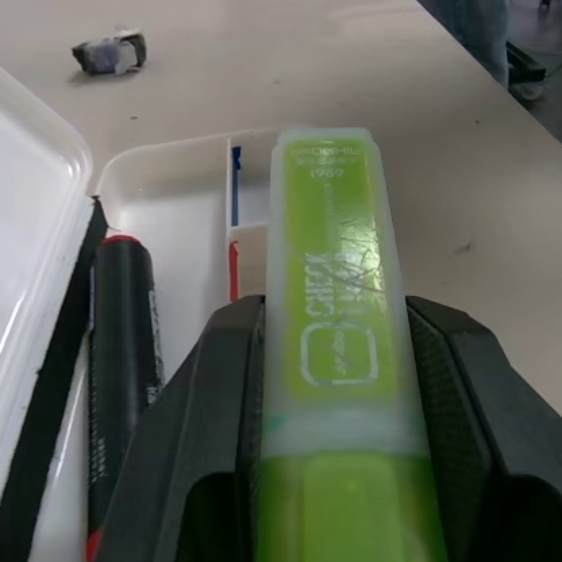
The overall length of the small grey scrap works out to 0.038 m.
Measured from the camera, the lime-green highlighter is 0.096 m away.
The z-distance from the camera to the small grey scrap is 0.291 m.
